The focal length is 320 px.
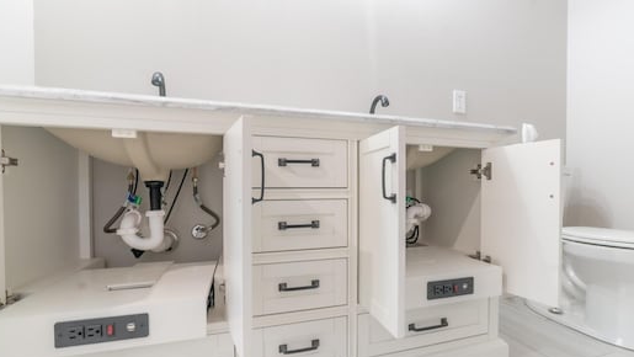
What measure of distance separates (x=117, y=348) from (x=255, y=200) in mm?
434

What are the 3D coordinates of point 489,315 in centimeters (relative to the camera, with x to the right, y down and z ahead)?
(60, 48, 107)

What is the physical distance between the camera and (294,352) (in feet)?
2.90

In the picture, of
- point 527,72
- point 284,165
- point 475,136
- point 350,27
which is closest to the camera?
point 284,165

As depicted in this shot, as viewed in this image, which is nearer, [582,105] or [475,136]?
[475,136]

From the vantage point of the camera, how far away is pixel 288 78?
1411 millimetres

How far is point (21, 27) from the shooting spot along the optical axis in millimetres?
1123

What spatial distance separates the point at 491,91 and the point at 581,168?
737 millimetres

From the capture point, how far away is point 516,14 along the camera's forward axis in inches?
69.4

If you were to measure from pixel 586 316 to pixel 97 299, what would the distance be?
1771 millimetres

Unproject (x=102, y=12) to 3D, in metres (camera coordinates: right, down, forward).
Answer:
(-0.75, -0.58, 1.23)

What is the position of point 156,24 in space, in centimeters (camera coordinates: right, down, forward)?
(-59, -57, 128)

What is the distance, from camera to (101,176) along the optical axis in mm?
1232

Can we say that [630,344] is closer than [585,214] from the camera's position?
Yes

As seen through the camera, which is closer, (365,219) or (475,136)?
(365,219)

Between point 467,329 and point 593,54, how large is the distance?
1774 mm

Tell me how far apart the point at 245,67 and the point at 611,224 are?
6.59 feet

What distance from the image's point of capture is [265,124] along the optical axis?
0.88 meters

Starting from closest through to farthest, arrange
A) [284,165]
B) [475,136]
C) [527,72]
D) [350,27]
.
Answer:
1. [284,165]
2. [475,136]
3. [350,27]
4. [527,72]

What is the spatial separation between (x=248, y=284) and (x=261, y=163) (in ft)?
0.97

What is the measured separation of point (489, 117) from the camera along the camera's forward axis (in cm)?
170

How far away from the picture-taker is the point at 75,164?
120cm

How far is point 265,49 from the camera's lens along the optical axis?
1384 mm
